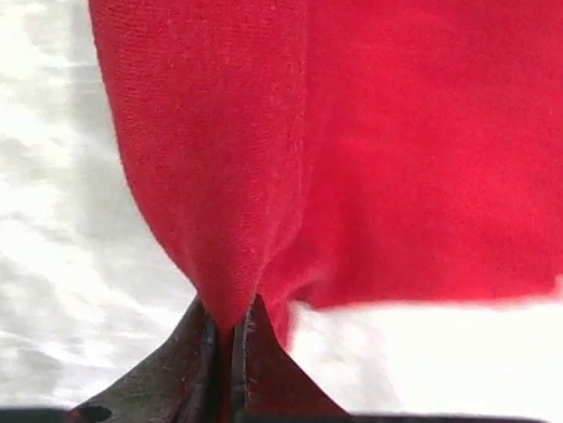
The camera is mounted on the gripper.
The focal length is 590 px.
Query: Report the point-to-point distance between the spot at pixel column 45, row 214 and the red cloth at column 210, row 103. I need it in inches. Number only.
Result: 5.2
Query: Along the viewing direction, how far away is the red cloth at column 210, row 103? I need it in inches. Number only.
Result: 4.2
Query: how far away is the spot at pixel column 66, row 284 from the spot at pixel column 168, row 370
I need it in inches. Number only.
Result: 5.8
Query: The spot at pixel column 367, row 391 is less than 20 inches from camera, true?
Result: yes
Query: Which is farther away in this picture, the spot at pixel column 137, row 339 or the spot at pixel column 168, row 370?
Result: spot at pixel column 137, row 339
Query: How far does the camera sit from the spot at pixel column 45, row 214? I need it in inches. Number only.
Result: 8.4
Query: How much farther from the camera is the spot at pixel column 66, row 284 than the spot at pixel column 424, row 6? I need it in inches. Number only.
Result: 1.1
Query: How far is the spot at pixel column 317, row 242 from me, looking through this camera? I need it in inches. Number only.
Result: 8.5
